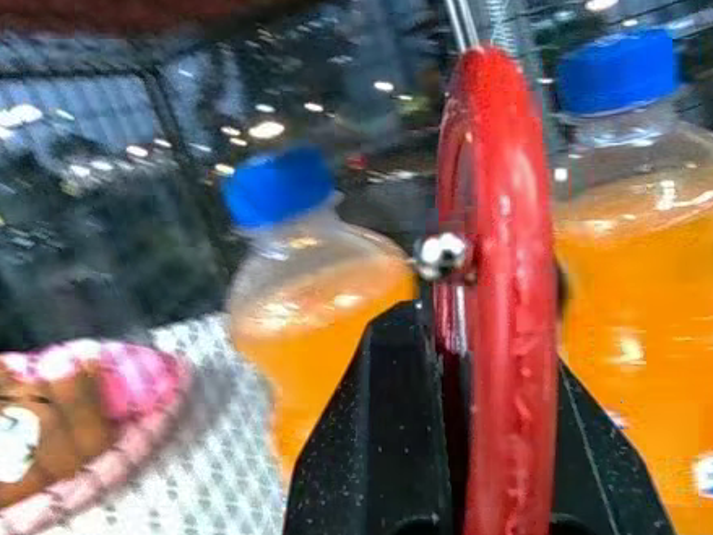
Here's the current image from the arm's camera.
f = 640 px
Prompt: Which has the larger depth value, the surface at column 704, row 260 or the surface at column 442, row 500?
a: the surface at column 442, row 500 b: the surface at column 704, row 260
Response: b

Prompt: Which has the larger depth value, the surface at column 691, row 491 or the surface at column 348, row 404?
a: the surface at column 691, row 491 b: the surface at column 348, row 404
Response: a

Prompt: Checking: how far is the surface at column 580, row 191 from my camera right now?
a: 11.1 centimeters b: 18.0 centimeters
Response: b

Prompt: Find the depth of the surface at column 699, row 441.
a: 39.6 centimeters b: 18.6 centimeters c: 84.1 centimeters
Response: b

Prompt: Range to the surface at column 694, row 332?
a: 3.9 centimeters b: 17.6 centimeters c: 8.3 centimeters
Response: b

